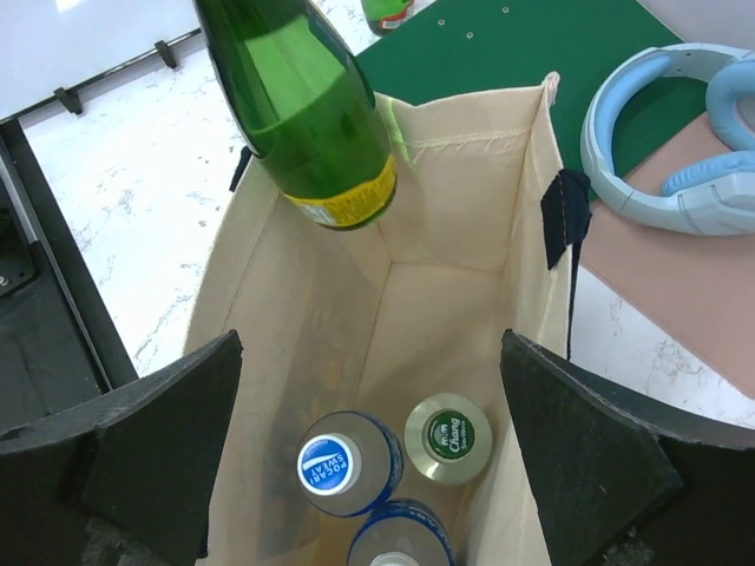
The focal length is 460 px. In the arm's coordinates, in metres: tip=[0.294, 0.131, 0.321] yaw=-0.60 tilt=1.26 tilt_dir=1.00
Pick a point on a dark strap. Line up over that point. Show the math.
Dark strap: pixel (564, 205)
Where the gripper would land: (402, 429)
Gap right in the image ≈ 0.086 m
Gap up in the image ≈ 0.076 m
Image right, in the arm's axes = (cos(yaw), sin(yaw)) = (cos(-0.60), sin(-0.60)) = (0.825, -0.565)
Image up, in the arm's axes = (-sin(yaw), cos(yaw)) = (0.565, 0.825)
Move = gap right · image right + gap up · image up = 0.086 · (0.825, -0.565) + 0.076 · (0.565, 0.825) = (0.114, 0.014) m
Target = tip + move = (0.294, 0.131) + (0.114, 0.014) = (0.408, 0.145) m
Length of the move = √(0.114² + 0.014²) = 0.115 m
Lined up before moving (within 0.02 m)? 0.115 ≥ 0.02, so no
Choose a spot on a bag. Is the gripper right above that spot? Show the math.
Bag: pixel (373, 318)
Where the gripper would land: (402, 429)
Gap right in the image ≈ -0.025 m
Gap up in the image ≈ 0.108 m
Image right, in the arm's axes = (cos(yaw), sin(yaw)) = (cos(-0.60), sin(-0.60)) = (0.825, -0.565)
Image up, in the arm's axes = (-sin(yaw), cos(yaw)) = (0.565, 0.825)
Move = gap right · image right + gap up · image up = -0.025 · (0.825, -0.565) + 0.108 · (0.565, 0.825) = (0.040, 0.103) m
Target = tip + move = (0.294, 0.131) + (0.040, 0.103) = (0.334, 0.234) m
Length of the move = √(0.040² + 0.103²) = 0.110 m
Lined up (within 0.02 m)? 0.110 ≥ 0.02, so no
